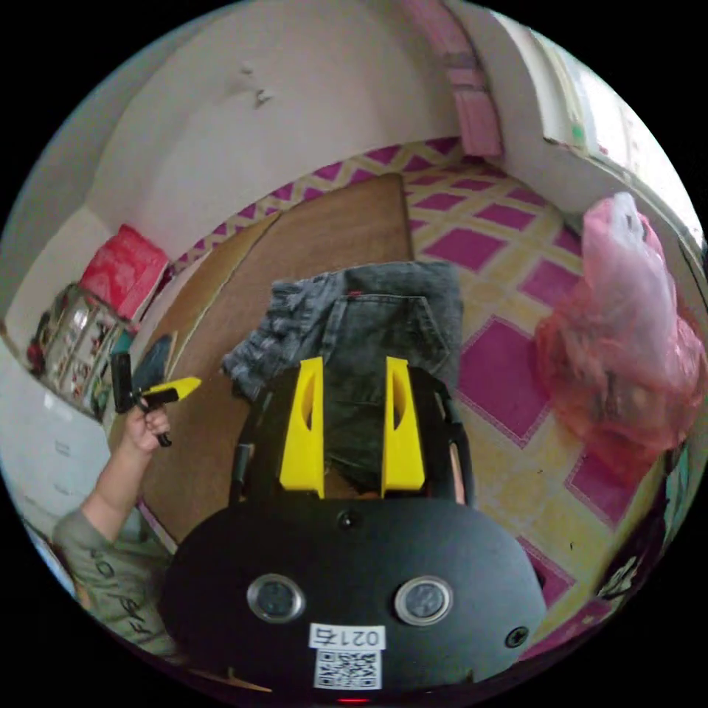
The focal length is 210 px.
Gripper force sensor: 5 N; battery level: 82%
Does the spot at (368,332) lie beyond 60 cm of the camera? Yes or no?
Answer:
No.
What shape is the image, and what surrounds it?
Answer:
Circular fisheye view with black corners
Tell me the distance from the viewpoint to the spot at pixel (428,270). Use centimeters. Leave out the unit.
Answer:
32.0
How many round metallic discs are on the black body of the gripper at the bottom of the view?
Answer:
There are two round metallic discs.
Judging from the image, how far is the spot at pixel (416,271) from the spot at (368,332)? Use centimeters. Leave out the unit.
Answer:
14.1
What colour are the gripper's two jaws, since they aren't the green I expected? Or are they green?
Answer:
Yellow
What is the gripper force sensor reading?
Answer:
5 N
